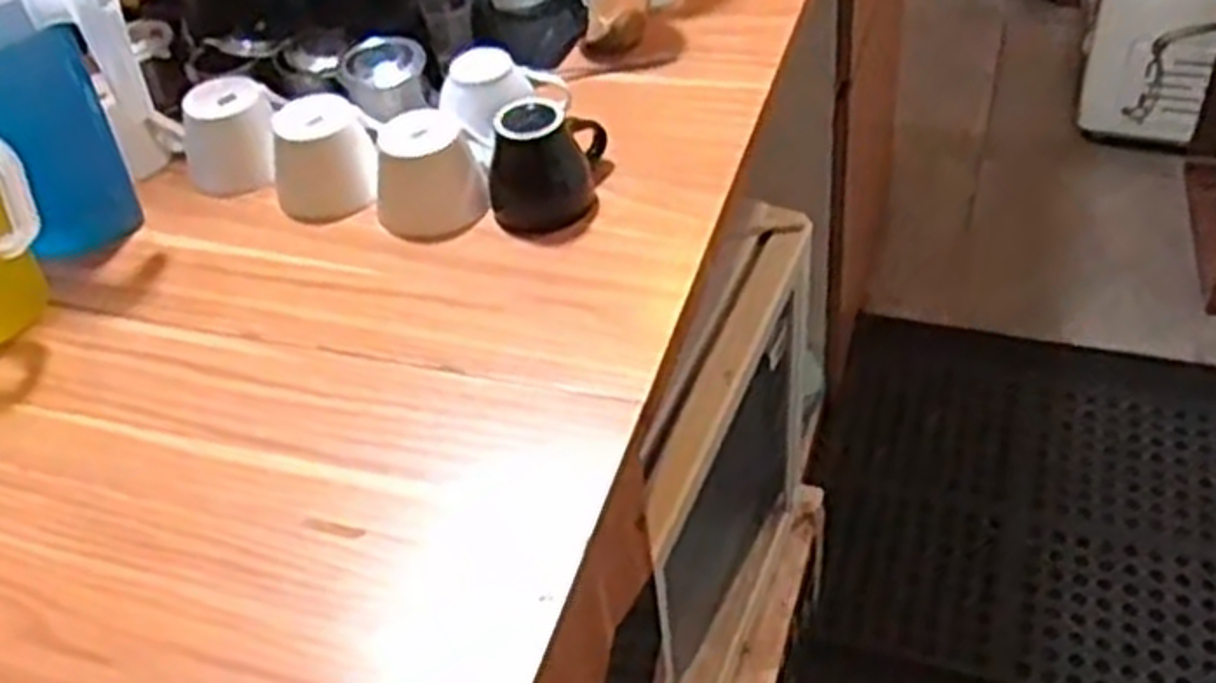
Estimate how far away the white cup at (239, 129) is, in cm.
94.9
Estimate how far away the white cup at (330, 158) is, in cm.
90.8
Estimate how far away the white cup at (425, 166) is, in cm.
89.4
